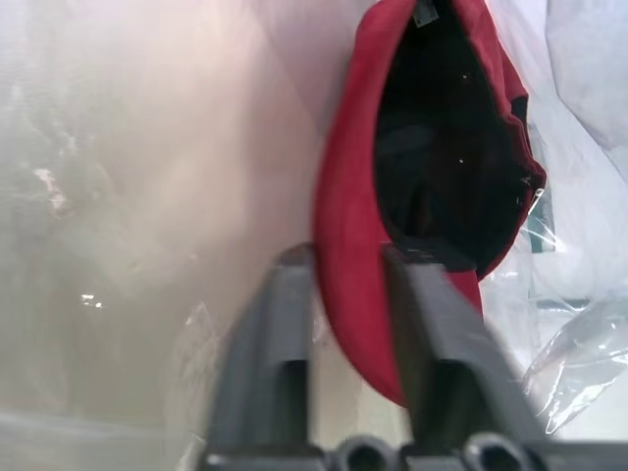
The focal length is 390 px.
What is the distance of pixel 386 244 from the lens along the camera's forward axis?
0.106 metres

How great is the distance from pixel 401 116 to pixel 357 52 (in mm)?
47

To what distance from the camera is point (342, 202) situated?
106 millimetres

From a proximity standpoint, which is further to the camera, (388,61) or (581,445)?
(388,61)

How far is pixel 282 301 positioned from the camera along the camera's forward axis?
7.3 centimetres

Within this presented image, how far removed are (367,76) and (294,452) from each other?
0.317 ft

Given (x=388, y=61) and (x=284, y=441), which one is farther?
(x=388, y=61)

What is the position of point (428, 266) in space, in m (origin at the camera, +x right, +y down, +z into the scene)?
(0.026, 0.007, 0.088)

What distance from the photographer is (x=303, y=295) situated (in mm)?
74

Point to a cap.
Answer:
(431, 166)

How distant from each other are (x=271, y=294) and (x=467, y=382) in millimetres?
38

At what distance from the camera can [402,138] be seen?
0.516 ft

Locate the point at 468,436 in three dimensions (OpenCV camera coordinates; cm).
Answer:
(2.5, 3.3, 6.3)

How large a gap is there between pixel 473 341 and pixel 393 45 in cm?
9.0

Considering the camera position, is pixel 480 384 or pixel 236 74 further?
pixel 236 74

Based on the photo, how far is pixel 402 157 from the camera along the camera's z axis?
0.519 feet

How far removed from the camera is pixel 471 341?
2.55 inches

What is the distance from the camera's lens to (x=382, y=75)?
112 mm
